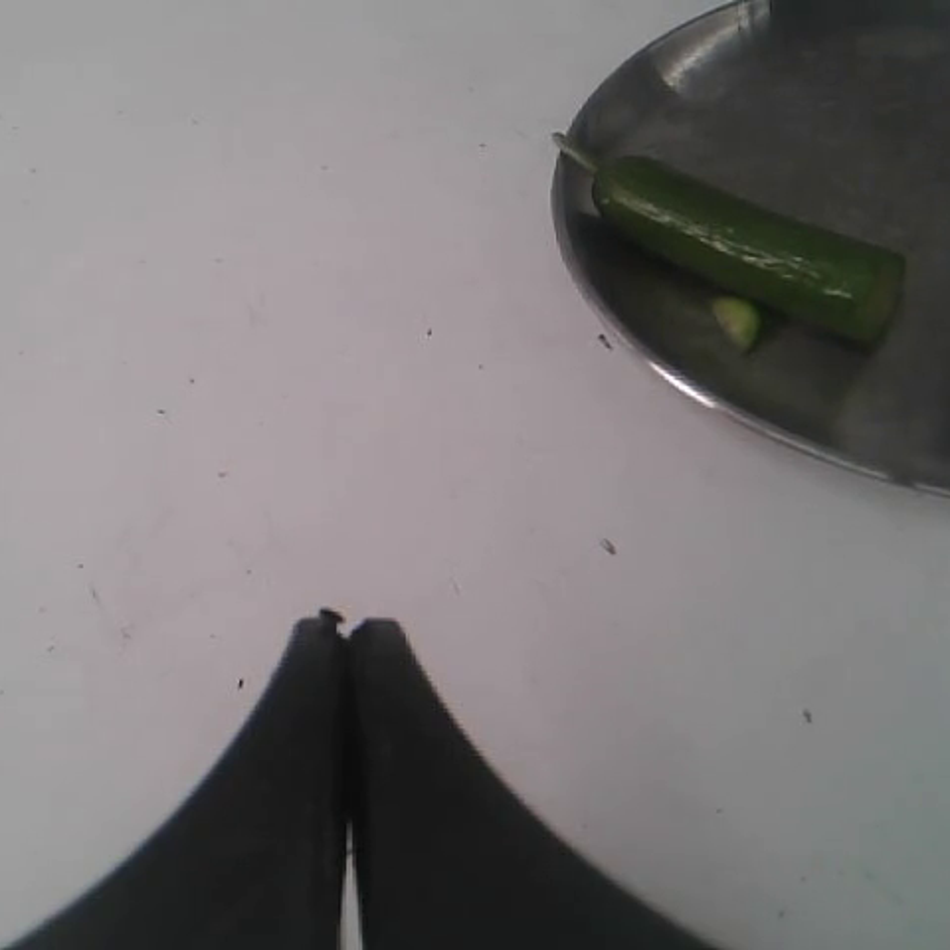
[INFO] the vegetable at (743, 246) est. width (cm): 2.5
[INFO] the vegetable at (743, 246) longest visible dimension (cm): 9.5
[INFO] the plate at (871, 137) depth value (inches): 13.3
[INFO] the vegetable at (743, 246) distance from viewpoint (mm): 278
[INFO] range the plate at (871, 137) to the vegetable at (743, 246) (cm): 10.3
